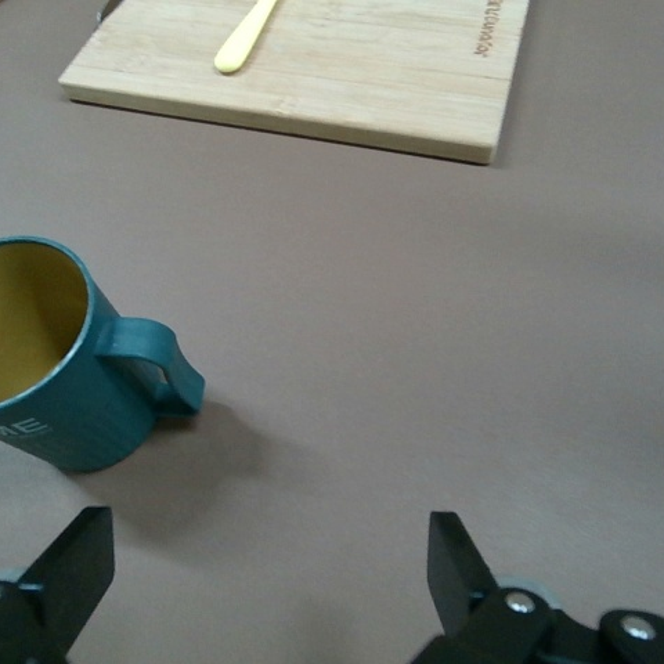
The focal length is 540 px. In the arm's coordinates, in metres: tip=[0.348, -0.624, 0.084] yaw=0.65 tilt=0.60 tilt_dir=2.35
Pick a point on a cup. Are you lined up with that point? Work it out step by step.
Cup: at (11, 345)
Going straight down, the gripper lands at: (303, 571)
Gap right in the picture ≈ -0.143 m
Gap up in the picture ≈ 0.105 m
Picture right, in the arm's axes = (cos(yaw), sin(yaw)) = (cos(0.65), sin(0.65)) = (0.796, 0.605)
Picture up, in the arm's axes = (-sin(yaw), cos(yaw)) = (-0.605, 0.796)
Move = gap right · picture right + gap up · picture up = -0.143 · (0.796, 0.605) + 0.105 · (-0.605, 0.796) = (-0.177, -0.003) m
Target = tip + move = (0.348, -0.624) + (-0.177, -0.003) = (0.171, -0.627) m
Length of the move = √((-0.177)² + (-0.003)²) = 0.177 m
Lined up (within 0.02 m)? 0.177 ≥ 0.02, so no
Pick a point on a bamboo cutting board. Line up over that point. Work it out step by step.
Bamboo cutting board: at (394, 75)
Going straight down, the gripper lands at: (303, 571)
Gap right in the picture ≈ 0.070 m
Gap up in the picture ≈ 0.319 m
Picture right, in the arm's axes = (cos(yaw), sin(yaw)) = (cos(0.65), sin(0.65)) = (0.796, 0.605)
Picture up, in the arm's axes = (-sin(yaw), cos(yaw)) = (-0.605, 0.796)
Move = gap right · picture right + gap up · picture up = 0.070 · (0.796, 0.605) + 0.319 · (-0.605, 0.796) = (-0.137, 0.296) m
Target = tip + move = (0.348, -0.624) + (-0.137, 0.296) = (0.211, -0.328) m
Length of the move = √((-0.137)² + 0.296²) = 0.326 m
Lined up before moving (within 0.02 m)? 0.326 ≥ 0.02, so no
